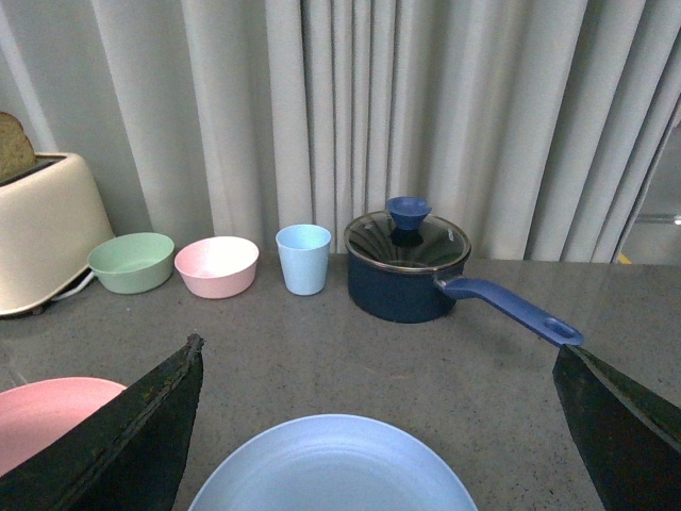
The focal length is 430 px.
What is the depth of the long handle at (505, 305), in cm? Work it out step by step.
Real span ≈ 15.7 cm
Edges: (449, 280), (582, 340)
Span in pixels = √((582 − 449)² + (340 − 280)²) = 146 px
Depth = focal length × real span ÷ span in pixels = 430 × 15.7 ÷ 146 = 46.2 cm
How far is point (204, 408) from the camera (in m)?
0.428
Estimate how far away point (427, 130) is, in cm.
62.6
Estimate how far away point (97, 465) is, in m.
0.064
